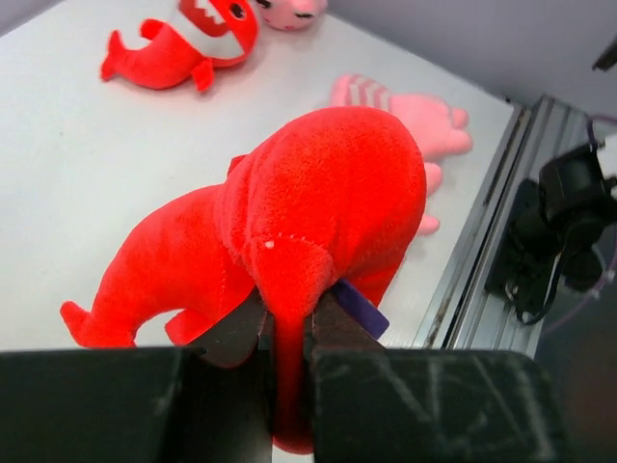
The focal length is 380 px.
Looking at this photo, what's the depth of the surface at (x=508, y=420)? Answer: 1.2 inches
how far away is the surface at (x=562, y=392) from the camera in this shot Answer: 16.4 inches
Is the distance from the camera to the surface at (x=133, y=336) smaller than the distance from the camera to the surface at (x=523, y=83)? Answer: yes
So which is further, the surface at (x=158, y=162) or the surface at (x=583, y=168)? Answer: the surface at (x=158, y=162)
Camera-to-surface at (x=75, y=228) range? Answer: 16.7 inches
